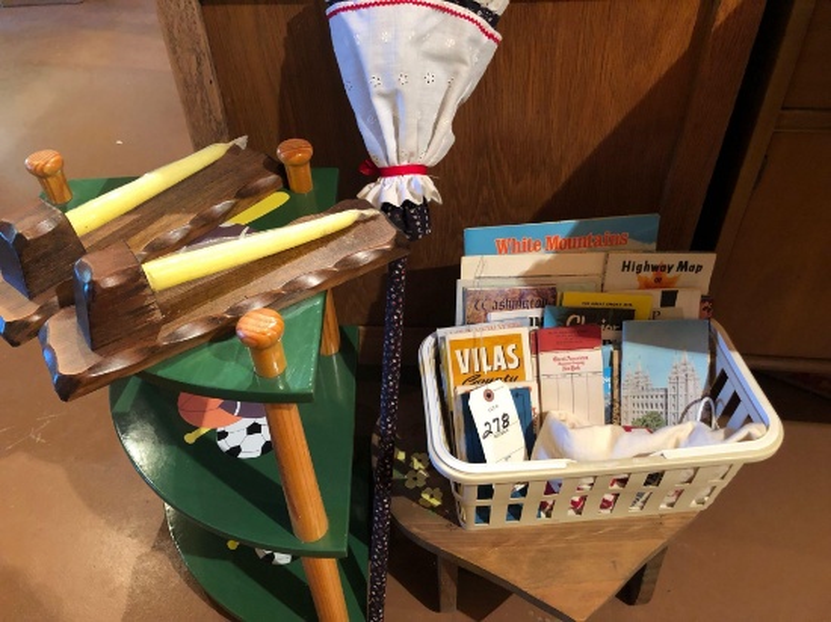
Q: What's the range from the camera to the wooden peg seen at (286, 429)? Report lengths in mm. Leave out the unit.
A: 848
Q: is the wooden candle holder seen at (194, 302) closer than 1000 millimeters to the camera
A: yep
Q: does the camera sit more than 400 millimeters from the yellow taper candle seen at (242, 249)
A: yep
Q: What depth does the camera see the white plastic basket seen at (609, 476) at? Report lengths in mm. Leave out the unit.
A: 960
